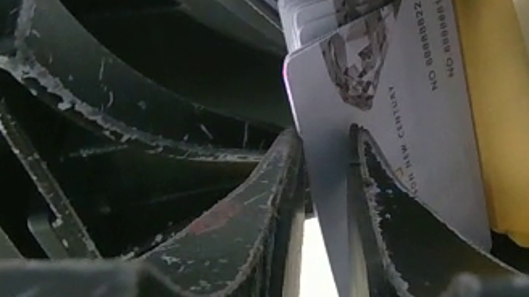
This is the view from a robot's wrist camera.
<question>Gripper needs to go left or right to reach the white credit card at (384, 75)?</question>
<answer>Pretty sure it's right.</answer>
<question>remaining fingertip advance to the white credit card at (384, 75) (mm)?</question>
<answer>About 14 mm.</answer>
